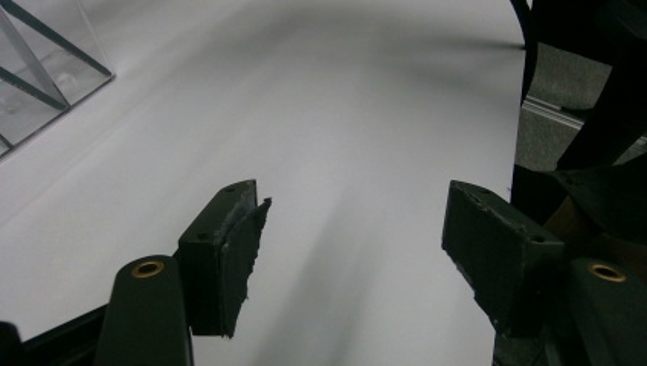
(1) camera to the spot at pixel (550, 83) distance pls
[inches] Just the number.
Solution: 51.0
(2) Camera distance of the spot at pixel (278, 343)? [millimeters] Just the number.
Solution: 164
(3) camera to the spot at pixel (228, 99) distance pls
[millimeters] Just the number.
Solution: 249
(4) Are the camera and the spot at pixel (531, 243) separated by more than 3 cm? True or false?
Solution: true
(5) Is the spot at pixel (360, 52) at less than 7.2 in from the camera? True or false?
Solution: false
